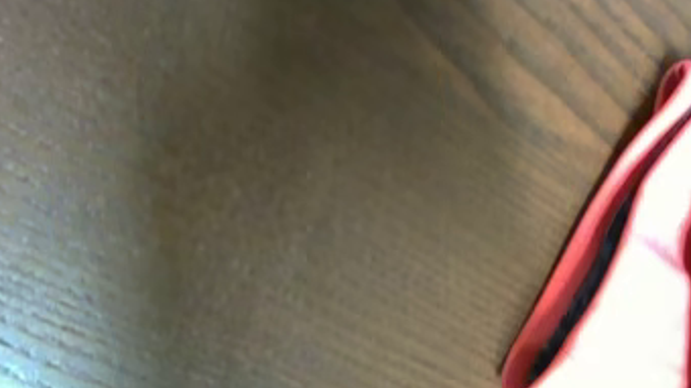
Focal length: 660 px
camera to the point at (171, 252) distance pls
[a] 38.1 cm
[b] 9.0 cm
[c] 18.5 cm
[c] 18.5 cm
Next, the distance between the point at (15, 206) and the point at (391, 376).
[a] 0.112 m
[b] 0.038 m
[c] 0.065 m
[a] 0.112 m
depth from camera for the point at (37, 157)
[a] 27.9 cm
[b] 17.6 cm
[b] 17.6 cm
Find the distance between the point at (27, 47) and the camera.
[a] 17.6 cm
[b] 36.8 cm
[a] 17.6 cm
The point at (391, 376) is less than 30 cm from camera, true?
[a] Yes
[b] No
[a] Yes
